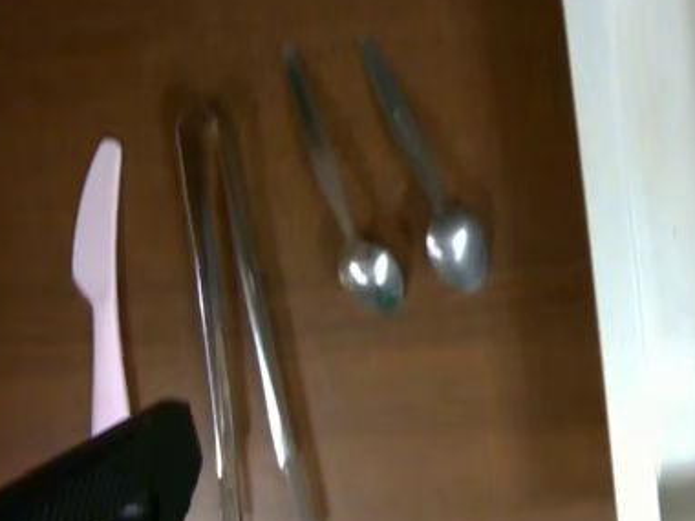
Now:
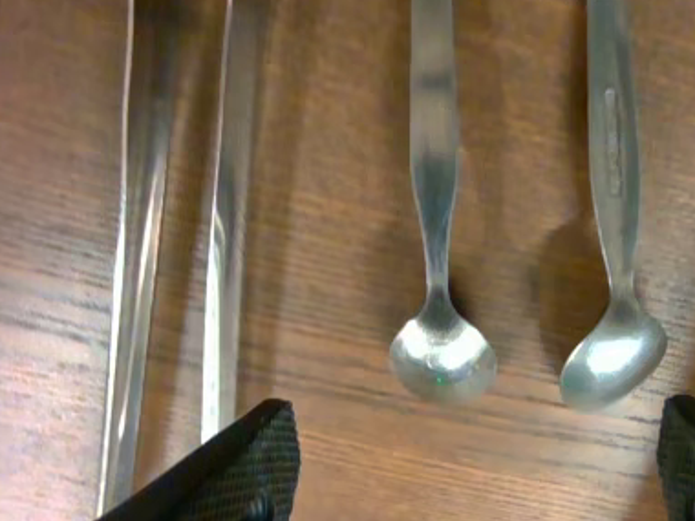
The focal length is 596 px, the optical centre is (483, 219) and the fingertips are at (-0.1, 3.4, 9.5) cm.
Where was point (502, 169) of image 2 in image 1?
[366, 169]
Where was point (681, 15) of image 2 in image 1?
[420, 71]
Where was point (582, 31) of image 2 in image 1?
[374, 94]
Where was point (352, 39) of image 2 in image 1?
[278, 135]
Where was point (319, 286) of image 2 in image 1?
[300, 266]
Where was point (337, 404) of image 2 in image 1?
[332, 335]
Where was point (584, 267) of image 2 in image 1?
[425, 203]
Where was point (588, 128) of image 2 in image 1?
[395, 133]
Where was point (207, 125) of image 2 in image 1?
[224, 198]
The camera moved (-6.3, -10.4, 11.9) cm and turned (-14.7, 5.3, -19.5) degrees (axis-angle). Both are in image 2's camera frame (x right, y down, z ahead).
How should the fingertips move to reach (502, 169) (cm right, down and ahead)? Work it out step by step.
In image 1: (366, 169)
Lens distortion: small
Without the rotation = (366, 169) rotated by (14.7, -5.3, 19.5) degrees = (352, -43)
Parallax in y = -43 − 169 = -212 px
Pixels from centre = -43 − 219 = -262 px
Depth = (focal length × move down − pixels from centre × move ahead) / parallax = (596 × (-10.4) − (-262) × 11.9) / (-212) = (-6198.4 − (-3117.8)) / (-212) = -3080.6 / (-212) = 14.5 cm
Right of the camera = (x − centre x) × depth / focal length = (502 − 483) × 14.5 / 596 = 0.5 cm
Down from the camera = (y − centre y) × depth / focal length = (169 − 219) × 14.5 / 596 = -1.2 cm
Offset = (right, down, depth) − fingertips = (0.5, -1.2, 14.5) − (-0.1, 3.4, 9.5) = (0.6, -4.6, 5.0) cm
Between the fingers? no
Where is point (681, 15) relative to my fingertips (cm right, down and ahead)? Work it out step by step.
In image 1: (420, 71)
Lens distortion: small
Without the rotation = (420, 71) rotated by (14.7, -5.3, 19.5) degrees = (442, -131)
Parallax in x = 442 − 681 = -239 px
Pixels from centre = 442 − 483 = -41 px
Depth = (focal length × move right − pixels from centre × move ahead) / parallax = (596 × (-6.3) − (-41) × 11.9) / (-239) = (-3754.8 − (-487.9)) / (-239) = -3266.9 / (-239) = 13.7 cm
Right of the camera = (x − centre x) × depth / focal length = (681 − 483) × 13.7 / 596 = 4.6 cm
Down from the camera = (y − centre y) × depth / focal length = (15 − 219) × 13.7 / 596 = -4.7 cm
Offset = (right, down, depth) − fingertips = (4.6, -4.7, 13.7) − (-0.1, 3.4, 9.5) = (4.7, -8.1, 4.2) cm
Between the fingers? no
